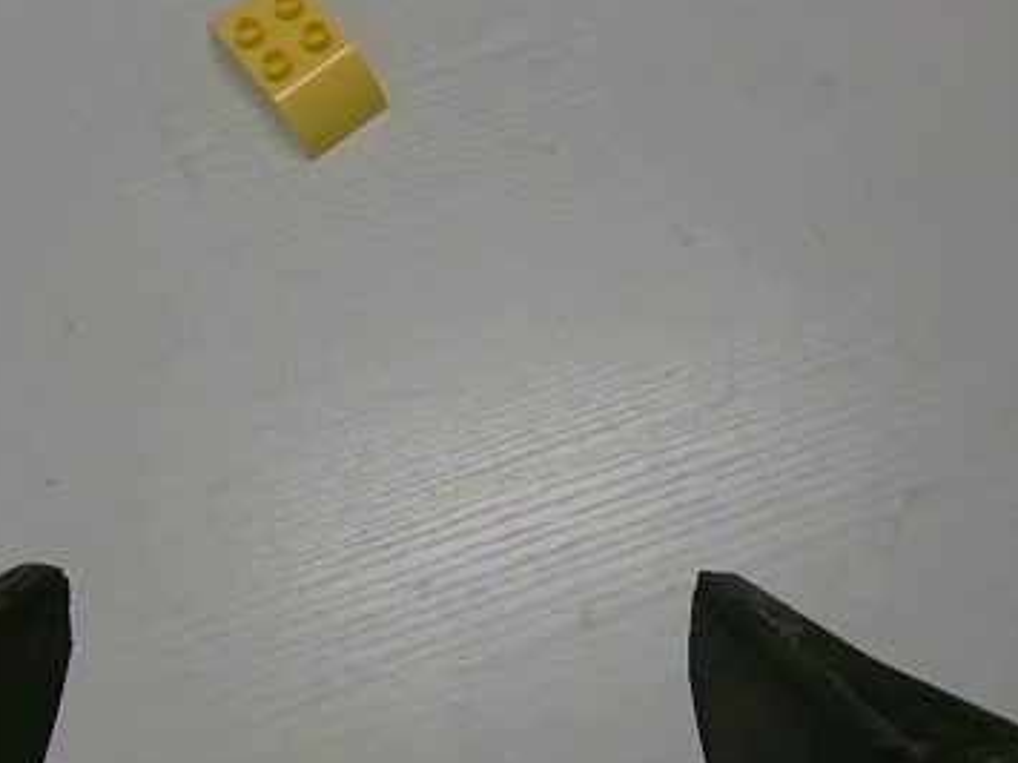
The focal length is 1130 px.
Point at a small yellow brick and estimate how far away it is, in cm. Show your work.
Pixel: (299, 64)
Opposite edges: (263, 93), (339, 32)
Size in the image = sqrt((339 - 263)^2 + (93 - 32)^2) = 97 px
Real size: about 3.1 cm
Distance = focal length * real size / size in the image = 1130 * 3.1 / 97 = 36.1 cm
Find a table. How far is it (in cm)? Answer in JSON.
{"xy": [724, 339], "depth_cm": 34.1}
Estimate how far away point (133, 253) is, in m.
0.373
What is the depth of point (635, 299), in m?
0.348
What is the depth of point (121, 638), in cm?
34.2
